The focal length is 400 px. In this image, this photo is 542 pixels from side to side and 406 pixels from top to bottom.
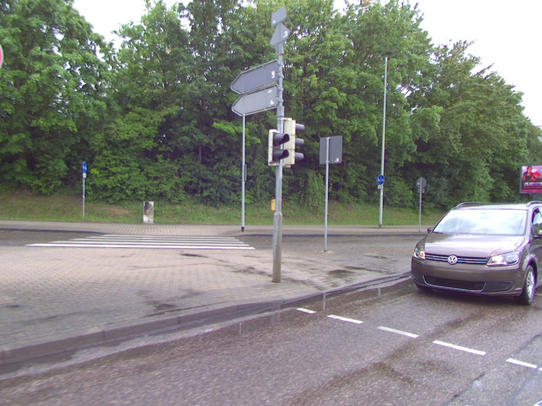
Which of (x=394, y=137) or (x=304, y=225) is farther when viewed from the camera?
(x=394, y=137)

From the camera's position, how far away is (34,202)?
72.9 ft

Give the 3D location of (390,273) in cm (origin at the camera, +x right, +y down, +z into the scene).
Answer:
(252, 146, 901)

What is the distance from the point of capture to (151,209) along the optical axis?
21133 millimetres

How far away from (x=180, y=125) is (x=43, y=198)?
9.22m

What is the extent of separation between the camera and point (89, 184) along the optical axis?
23408mm

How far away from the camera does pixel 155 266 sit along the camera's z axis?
26.7 ft

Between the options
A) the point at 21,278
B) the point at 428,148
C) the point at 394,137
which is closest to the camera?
the point at 21,278

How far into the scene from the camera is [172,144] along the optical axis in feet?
81.4

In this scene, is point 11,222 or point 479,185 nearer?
point 11,222

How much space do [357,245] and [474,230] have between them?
6081mm

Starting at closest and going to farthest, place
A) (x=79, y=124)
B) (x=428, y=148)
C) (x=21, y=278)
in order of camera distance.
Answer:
(x=21, y=278) < (x=79, y=124) < (x=428, y=148)

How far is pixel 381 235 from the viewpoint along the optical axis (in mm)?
20927

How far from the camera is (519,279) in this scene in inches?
259

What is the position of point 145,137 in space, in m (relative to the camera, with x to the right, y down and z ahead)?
(-8.65, -4.38, 27.10)

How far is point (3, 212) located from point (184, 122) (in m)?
11.6

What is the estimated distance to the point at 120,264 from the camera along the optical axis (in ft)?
27.4

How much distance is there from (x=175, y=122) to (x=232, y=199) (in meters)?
6.00

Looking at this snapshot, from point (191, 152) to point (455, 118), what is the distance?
64.0 feet

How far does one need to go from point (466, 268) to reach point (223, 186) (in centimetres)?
1970

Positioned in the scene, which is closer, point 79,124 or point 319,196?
point 79,124

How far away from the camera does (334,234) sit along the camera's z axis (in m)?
19.8

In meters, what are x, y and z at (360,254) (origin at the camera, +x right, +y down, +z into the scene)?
(2.44, 1.37, 11.54)
